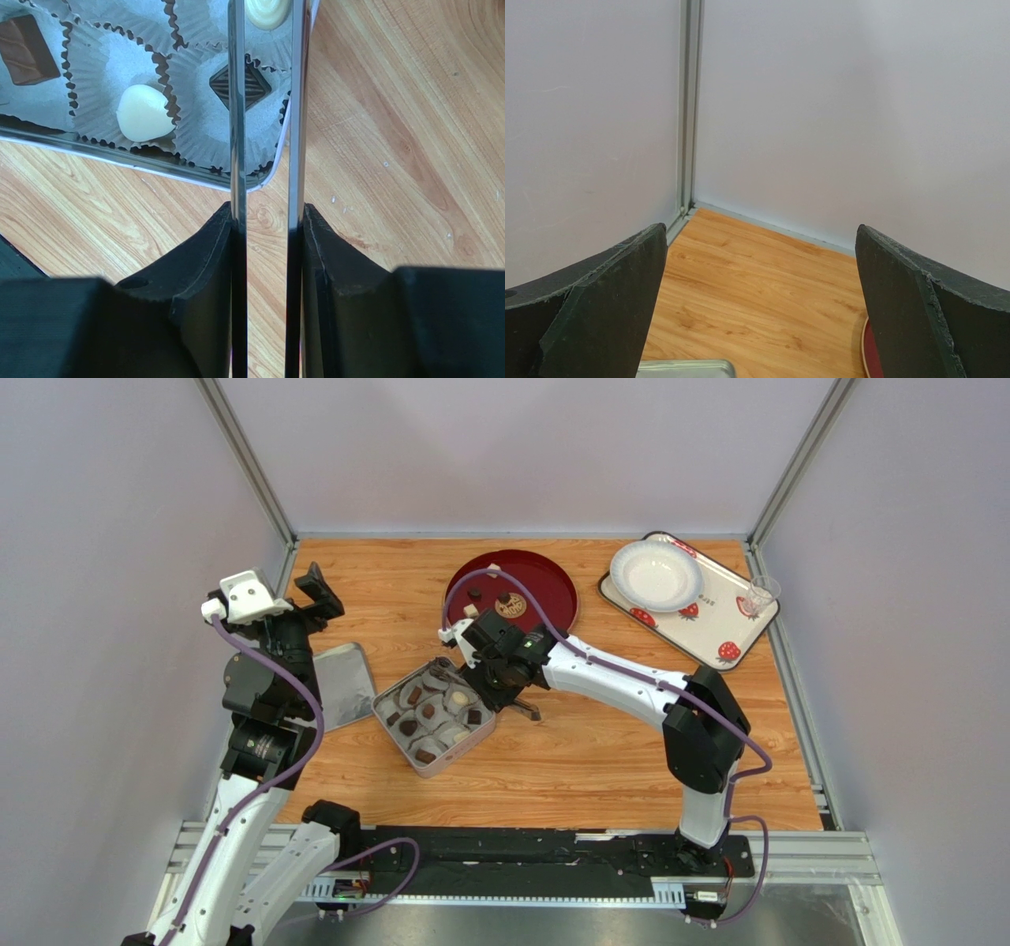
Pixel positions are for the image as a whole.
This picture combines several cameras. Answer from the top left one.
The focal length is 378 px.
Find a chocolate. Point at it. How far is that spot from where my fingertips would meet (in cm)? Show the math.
Where the fingertips would meet: pixel (264, 210), depth ≈ 14.9 cm
Chocolate: pixel (24, 37), depth ≈ 20.0 cm
Ahead = object depth − fingertip depth = 20.0 − 14.9 = 5.1 cm
Right of the fingertips ≈ -12.9 cm
Down from the fingertips ≈ -8.6 cm
Straight-line distance = √(ahead² + right² + down²) = √(5.1² + (-12.9)² + (-8.6)²) = 16.3 cm
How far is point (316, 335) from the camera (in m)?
0.075
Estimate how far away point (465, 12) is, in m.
0.201
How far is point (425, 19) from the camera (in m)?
0.204
